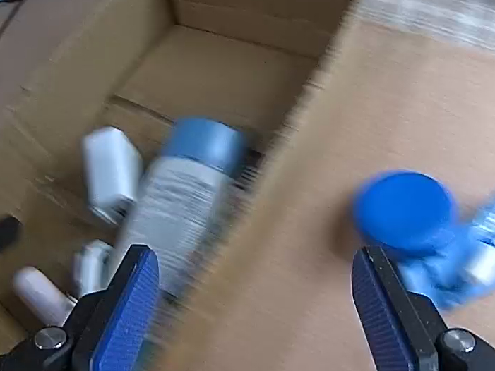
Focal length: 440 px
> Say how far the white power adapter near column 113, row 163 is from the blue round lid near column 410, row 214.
Approx. 15.4 centimeters
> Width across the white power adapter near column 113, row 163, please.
Approx. 3.1 centimeters
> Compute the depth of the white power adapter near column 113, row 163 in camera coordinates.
Approx. 22.5 centimeters
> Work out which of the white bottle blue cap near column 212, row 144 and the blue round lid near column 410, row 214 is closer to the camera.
The blue round lid
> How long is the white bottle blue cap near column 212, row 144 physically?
Approx. 4.2 centimeters
